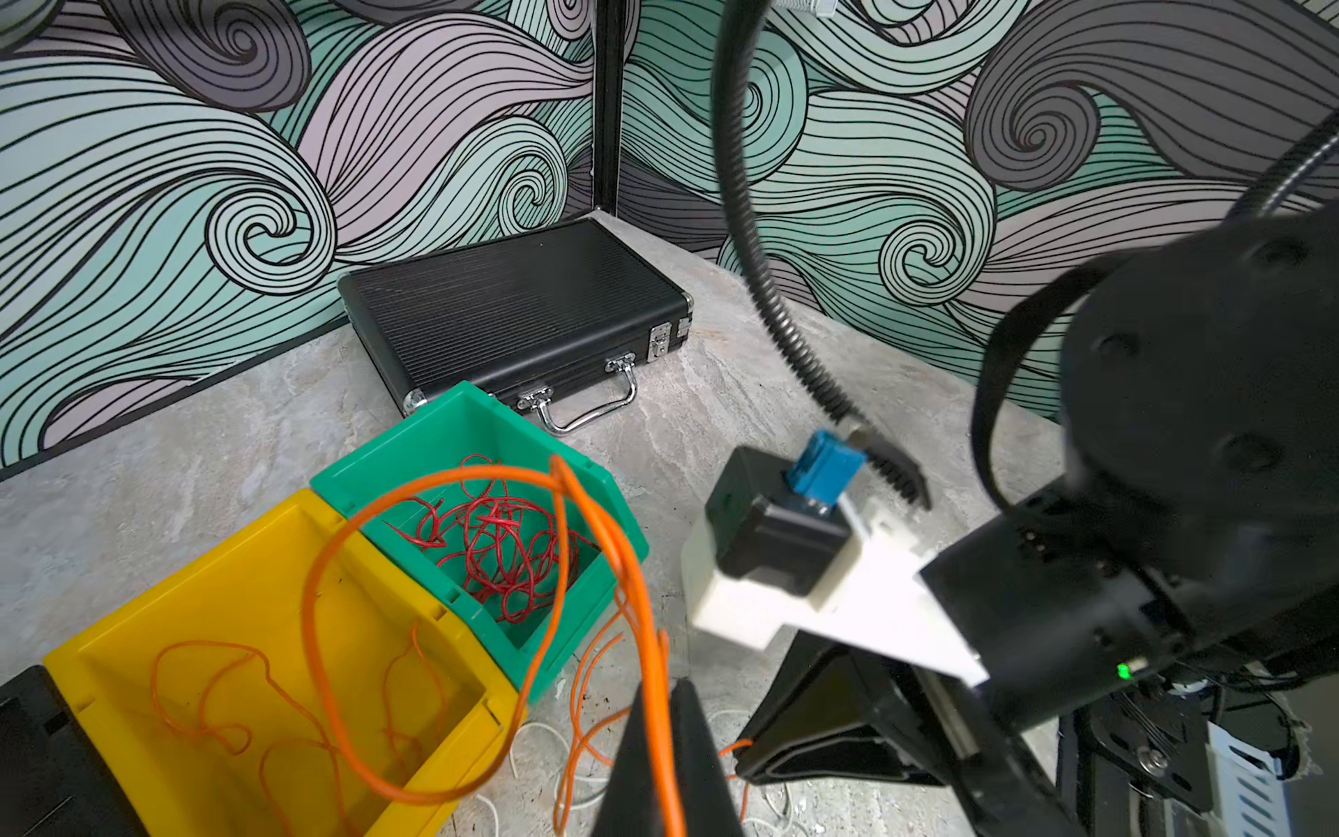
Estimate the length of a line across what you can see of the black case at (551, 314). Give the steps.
Physical span ≈ 29.8 cm
Edge pixels: (371, 357), (676, 285)
Apparent span = √((676 - 371)² + (357 - 285)²) = 313 px
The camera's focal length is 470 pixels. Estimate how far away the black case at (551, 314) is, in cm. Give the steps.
Depth = focal length × physical span / apparent span = 470 × 29.8 / 313 = 44.7 cm
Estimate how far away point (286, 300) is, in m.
0.50
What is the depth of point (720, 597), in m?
0.13
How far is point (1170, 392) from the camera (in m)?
0.10
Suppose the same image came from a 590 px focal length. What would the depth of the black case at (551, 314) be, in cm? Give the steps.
Depth = focal length × physical span / apparent span = 590 × 29.8 / 313 = 56.2 cm
